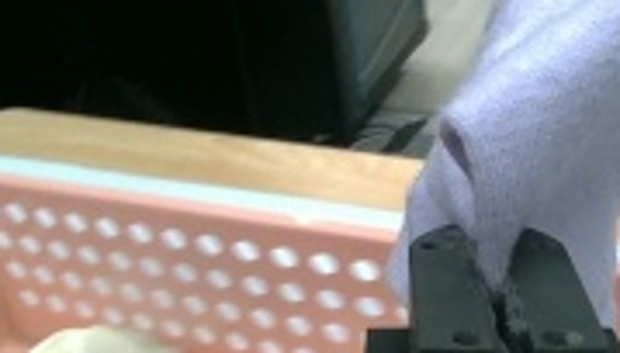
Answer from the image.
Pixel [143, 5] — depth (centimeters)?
148.6 cm.

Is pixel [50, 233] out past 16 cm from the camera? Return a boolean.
True

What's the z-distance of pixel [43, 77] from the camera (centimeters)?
147.3 cm.

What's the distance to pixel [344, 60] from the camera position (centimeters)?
157.9 cm.

